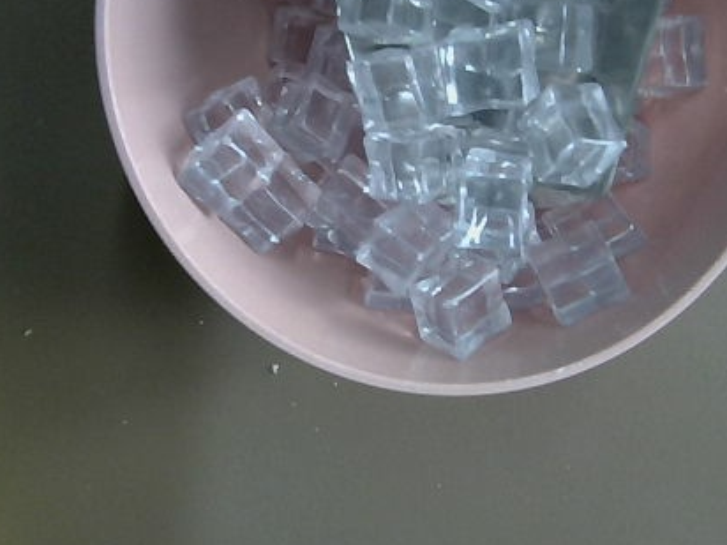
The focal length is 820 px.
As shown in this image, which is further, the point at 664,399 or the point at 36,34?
the point at 664,399

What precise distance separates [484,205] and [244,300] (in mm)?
76

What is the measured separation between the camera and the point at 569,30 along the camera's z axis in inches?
9.20

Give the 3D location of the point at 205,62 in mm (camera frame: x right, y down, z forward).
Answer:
(-54, -72, 276)

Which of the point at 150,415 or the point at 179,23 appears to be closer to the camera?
the point at 179,23

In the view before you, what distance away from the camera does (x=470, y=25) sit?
0.233m

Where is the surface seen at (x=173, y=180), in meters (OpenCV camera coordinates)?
(-0.058, -0.028, 0.249)

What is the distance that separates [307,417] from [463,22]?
7.04 inches

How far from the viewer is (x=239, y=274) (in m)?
0.250

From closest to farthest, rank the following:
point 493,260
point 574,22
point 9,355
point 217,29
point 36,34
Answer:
point 574,22
point 493,260
point 217,29
point 36,34
point 9,355

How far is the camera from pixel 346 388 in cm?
34.1

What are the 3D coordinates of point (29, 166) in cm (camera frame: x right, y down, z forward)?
(-13.1, -4.1, 31.9)

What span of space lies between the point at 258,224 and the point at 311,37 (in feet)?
0.234

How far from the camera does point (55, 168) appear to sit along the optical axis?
319 millimetres

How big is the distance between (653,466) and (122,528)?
224mm

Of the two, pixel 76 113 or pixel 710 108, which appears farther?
pixel 76 113

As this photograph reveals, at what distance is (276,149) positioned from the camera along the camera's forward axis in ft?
0.857

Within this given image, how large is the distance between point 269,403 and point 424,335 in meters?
0.100

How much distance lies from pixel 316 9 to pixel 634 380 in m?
0.200

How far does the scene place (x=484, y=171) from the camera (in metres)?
0.240

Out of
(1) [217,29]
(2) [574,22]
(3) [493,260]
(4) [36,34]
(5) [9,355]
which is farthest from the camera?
(5) [9,355]

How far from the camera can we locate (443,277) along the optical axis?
255 mm

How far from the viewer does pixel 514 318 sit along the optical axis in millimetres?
267
